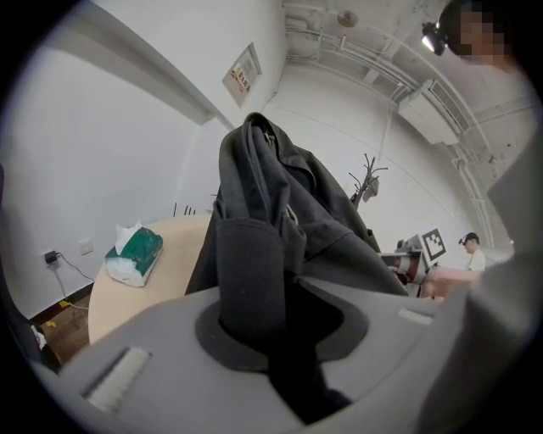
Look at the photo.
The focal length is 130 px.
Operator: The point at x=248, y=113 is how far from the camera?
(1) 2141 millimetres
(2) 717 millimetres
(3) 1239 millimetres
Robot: 3
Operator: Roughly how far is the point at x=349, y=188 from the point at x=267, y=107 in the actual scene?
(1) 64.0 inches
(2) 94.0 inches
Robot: 1
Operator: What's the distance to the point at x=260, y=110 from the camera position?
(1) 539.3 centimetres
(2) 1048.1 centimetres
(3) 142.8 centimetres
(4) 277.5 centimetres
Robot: 3
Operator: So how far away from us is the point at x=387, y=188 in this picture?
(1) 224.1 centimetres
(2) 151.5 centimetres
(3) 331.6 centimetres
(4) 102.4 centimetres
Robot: 2
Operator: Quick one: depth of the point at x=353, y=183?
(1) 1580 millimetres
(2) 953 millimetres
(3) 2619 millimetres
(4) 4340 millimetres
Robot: 1
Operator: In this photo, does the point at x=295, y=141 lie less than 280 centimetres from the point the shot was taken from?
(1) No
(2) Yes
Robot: 2
